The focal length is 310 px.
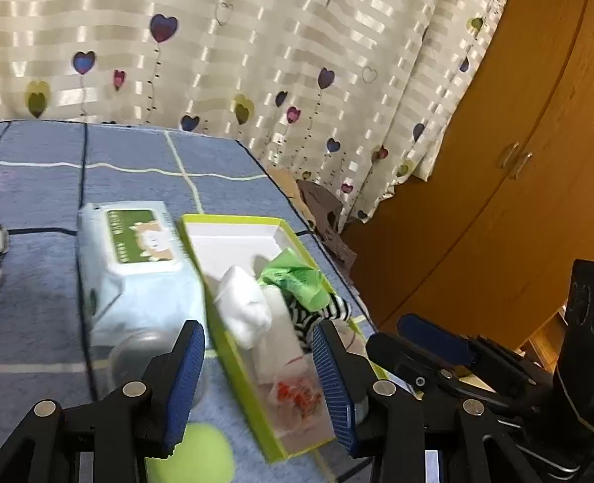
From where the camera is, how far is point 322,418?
9.51 inches

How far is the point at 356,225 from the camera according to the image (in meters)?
1.21

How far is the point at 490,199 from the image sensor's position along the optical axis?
33.00 inches

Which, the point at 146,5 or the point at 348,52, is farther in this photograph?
the point at 348,52

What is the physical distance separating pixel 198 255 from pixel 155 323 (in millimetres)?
146

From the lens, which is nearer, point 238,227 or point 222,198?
point 238,227

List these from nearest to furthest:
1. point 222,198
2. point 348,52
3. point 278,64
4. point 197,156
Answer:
point 222,198 → point 197,156 → point 278,64 → point 348,52

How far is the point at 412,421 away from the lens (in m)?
0.07

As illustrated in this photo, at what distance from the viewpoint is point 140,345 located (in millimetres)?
183

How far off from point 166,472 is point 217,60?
2.268 feet

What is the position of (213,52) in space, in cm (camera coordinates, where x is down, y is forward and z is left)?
(-40.0, 54.9, 16.3)

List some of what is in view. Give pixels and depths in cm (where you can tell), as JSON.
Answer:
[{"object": "blue checked bedspread", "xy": [31, 184], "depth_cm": 29.1}, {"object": "wooden wardrobe", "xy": [535, 164]}, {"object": "green round lid", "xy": [192, 462], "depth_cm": 14.1}, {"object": "clear cup", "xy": [137, 351]}]

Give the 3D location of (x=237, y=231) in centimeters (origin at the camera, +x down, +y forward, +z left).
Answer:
(-1.4, 40.9, 7.9)

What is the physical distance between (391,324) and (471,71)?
0.96 meters

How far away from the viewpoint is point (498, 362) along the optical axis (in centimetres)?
16.1

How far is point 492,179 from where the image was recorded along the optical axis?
2.709 feet

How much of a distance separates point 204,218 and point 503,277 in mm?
901

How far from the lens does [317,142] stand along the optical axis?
947mm
